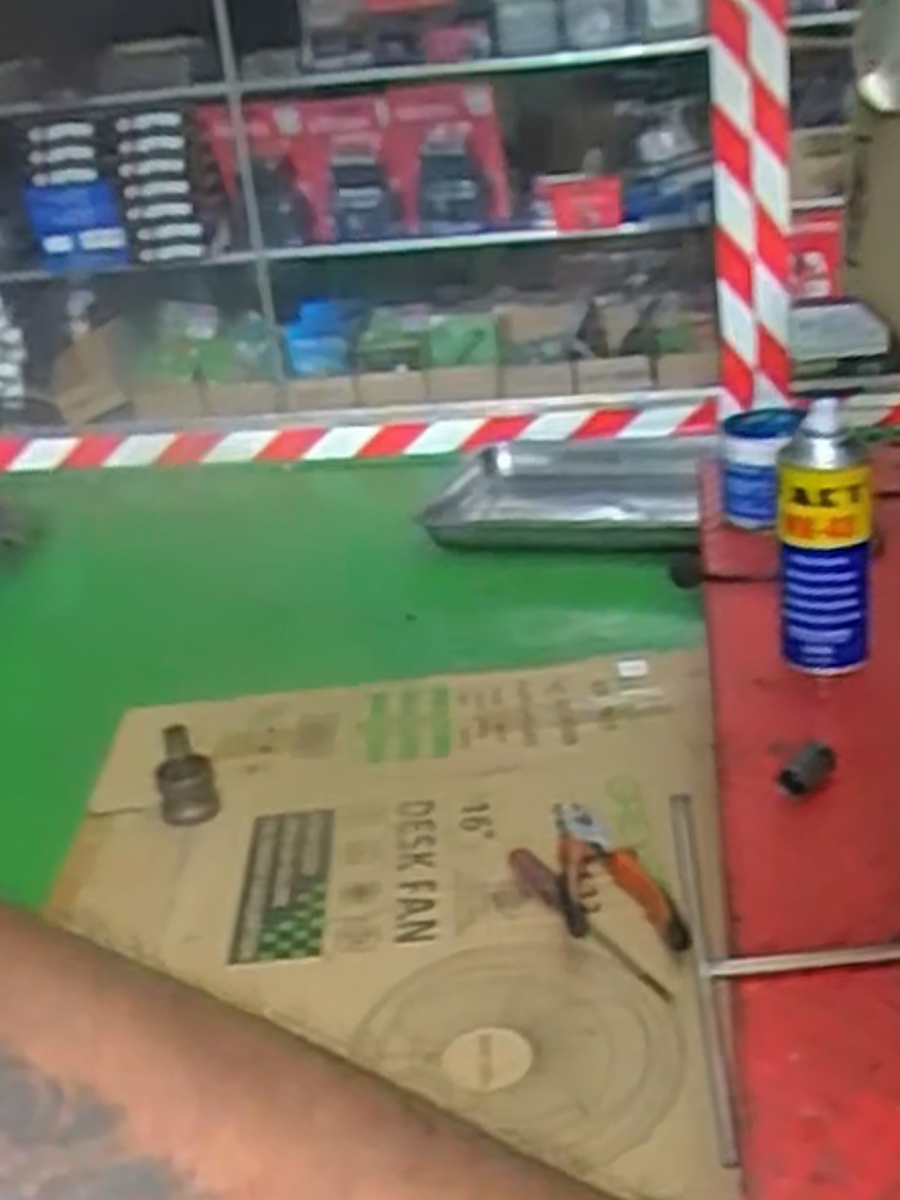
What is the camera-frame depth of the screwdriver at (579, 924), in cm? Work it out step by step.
Opposite edges: (510, 851), (669, 1002)
Physical size across the line of sight: about 15.4 cm
Size in pixels = sqrt((669 - 510)^2 + (1002 - 851)^2) = 219 px
Focal length: about 1370 px
Depth = focal length * physical size / size in pixels = 1370 * 15.4 / 219 = 96.3 cm
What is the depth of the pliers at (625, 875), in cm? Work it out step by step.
Opposite edges: (556, 827), (692, 945)
Physical size across the line of sight: about 13.3 cm
Size in pixels = sqrt((692 - 556)^2 + (945 - 827)^2) = 180 px
Depth = focal length * physical size / size in pixels = 1370 * 13.3 / 180 = 101.2 cm
